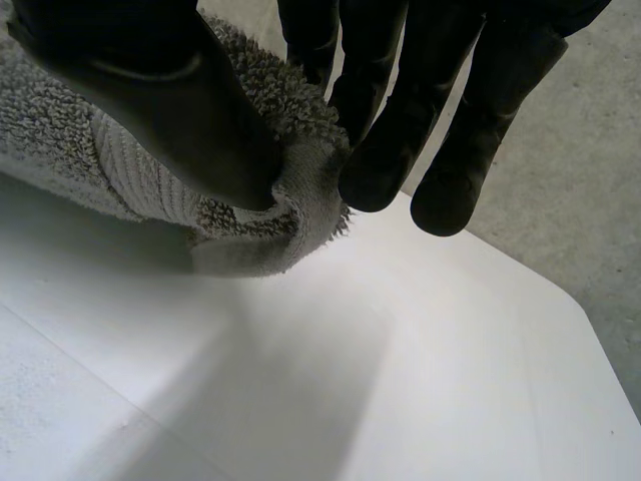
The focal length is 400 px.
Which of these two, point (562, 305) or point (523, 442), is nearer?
point (523, 442)

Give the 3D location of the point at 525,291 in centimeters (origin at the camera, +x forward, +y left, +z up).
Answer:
(52.1, -27.6, -7.2)

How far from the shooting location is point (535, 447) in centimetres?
27.5

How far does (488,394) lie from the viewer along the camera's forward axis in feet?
0.974

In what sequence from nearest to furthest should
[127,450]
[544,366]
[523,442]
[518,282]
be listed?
[127,450] → [523,442] → [544,366] → [518,282]

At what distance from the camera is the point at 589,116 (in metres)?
0.535

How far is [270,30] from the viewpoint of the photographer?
64.6 cm

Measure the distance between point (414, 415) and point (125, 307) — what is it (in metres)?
0.183

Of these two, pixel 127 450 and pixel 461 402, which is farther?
pixel 461 402

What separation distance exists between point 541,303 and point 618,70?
0.319 meters

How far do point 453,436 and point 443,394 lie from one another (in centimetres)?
3.1

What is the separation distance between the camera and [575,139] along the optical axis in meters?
0.548

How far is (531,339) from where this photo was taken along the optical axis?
40.5 cm

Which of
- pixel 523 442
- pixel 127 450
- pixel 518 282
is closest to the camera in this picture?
pixel 127 450

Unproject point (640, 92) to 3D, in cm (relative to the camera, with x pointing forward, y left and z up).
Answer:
(50.9, -42.1, 18.8)

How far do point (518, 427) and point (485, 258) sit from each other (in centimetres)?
30.7

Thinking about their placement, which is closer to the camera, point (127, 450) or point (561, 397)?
point (127, 450)

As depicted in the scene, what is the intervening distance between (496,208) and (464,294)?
0.831 ft

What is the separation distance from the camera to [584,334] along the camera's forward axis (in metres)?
0.498

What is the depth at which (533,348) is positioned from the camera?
1.289ft

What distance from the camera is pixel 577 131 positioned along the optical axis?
54.4 cm

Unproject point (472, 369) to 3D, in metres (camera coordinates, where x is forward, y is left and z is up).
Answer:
(0.314, -0.124, -0.106)

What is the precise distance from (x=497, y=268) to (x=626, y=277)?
0.218 m
